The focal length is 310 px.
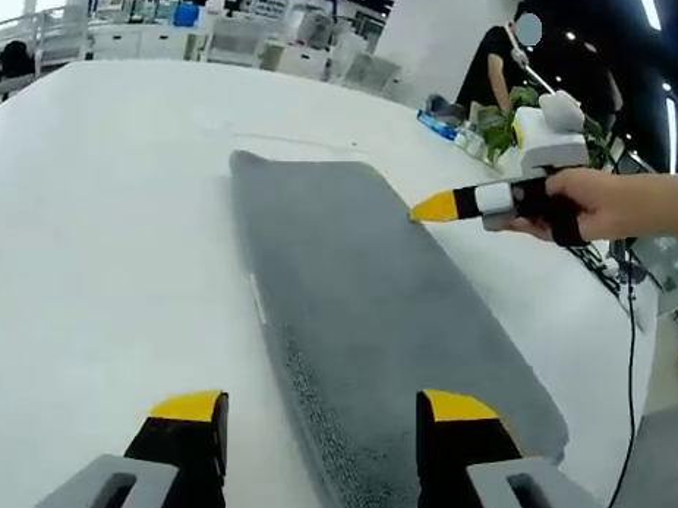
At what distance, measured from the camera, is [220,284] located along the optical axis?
189 mm

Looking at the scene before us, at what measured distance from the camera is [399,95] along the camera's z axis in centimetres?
286.7

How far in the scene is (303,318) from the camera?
0.171 m

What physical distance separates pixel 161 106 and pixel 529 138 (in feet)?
1.601

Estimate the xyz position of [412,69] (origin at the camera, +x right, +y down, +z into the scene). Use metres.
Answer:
(0.768, -1.918, 2.758)

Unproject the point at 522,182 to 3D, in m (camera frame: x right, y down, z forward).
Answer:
(0.157, -0.061, 0.228)

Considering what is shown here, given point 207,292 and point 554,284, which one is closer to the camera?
point 207,292

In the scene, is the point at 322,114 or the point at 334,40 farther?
the point at 334,40

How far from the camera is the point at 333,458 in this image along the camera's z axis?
114 millimetres

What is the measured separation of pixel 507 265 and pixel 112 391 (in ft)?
1.350

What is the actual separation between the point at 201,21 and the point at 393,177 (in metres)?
3.066

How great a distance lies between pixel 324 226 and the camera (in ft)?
0.793

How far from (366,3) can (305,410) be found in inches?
256.65

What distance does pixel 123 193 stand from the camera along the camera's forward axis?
0.217 metres

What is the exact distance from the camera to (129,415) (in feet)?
0.352

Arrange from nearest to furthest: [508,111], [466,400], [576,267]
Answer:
1. [466,400]
2. [576,267]
3. [508,111]

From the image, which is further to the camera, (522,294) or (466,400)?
(522,294)

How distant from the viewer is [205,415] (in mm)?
81

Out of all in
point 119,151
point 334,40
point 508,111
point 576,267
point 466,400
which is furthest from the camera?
point 334,40

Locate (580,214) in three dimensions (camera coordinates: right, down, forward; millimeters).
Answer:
(213, -35, 210)

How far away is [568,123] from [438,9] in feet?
11.753

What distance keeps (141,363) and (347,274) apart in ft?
0.461

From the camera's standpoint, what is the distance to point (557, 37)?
112.60 inches
